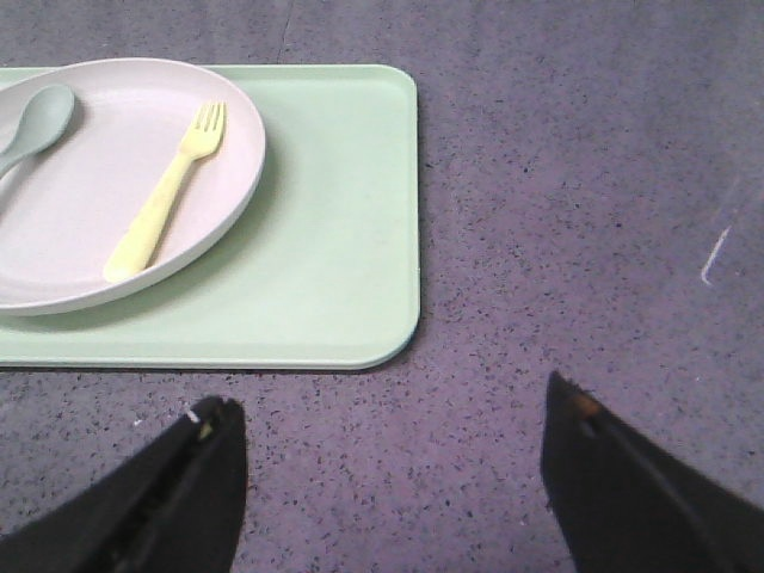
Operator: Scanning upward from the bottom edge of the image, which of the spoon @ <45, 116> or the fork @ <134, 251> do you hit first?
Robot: the fork
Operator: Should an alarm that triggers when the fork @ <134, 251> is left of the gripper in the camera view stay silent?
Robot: no
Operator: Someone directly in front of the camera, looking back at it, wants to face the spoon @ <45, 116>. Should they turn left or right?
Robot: right
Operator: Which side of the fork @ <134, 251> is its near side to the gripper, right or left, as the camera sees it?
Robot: right
